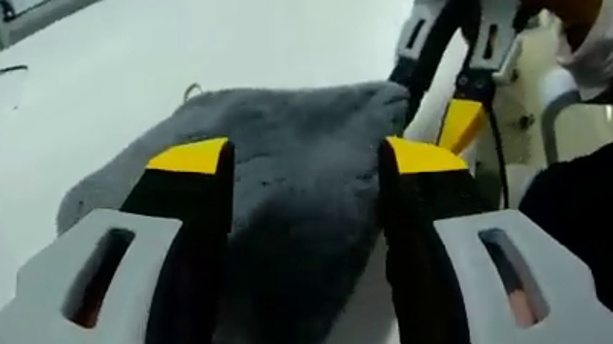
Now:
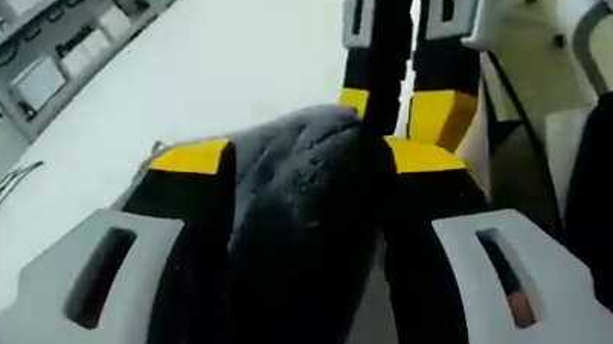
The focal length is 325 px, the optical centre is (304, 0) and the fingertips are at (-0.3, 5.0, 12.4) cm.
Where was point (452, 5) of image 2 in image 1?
[491, 50]
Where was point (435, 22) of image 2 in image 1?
[478, 57]
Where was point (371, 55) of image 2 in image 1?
[416, 66]
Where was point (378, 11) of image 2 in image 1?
[430, 38]
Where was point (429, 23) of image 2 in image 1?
[473, 57]
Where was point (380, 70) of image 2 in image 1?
[418, 78]
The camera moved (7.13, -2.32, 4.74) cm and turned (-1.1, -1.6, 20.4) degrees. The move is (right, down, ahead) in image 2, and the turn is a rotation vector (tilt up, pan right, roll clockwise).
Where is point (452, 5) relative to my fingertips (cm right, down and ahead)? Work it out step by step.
Match in image 1: (491, 50)
Lens distortion: too large to triangulate
Depth by eye ≈ 13.2 cm
Right of the camera ≈ 6.5 cm
Down from the camera ≈ 0.2 cm
From the fingertips = (right, down, depth) − fingertips = (6.5, 0.2, 13.2) − (-0.3, 5.0, 12.4) = (6.8, -4.8, 0.8) cm
If I closed now, would that point be between the fingertips? no
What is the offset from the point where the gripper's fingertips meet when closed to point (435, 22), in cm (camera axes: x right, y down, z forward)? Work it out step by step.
Match in image 1: (478, 57)
Lens distortion: too large to triangulate
Depth by eye ≈ 13.3 cm
Right of the camera ≈ 5.7 cm
Down from the camera ≈ 0.9 cm
From the fingertips = (right, down, depth) − fingertips = (5.7, 0.9, 13.3) − (-0.3, 5.0, 12.4) = (6.0, -4.1, 0.9) cm
If I closed now, would that point be between the fingertips? no
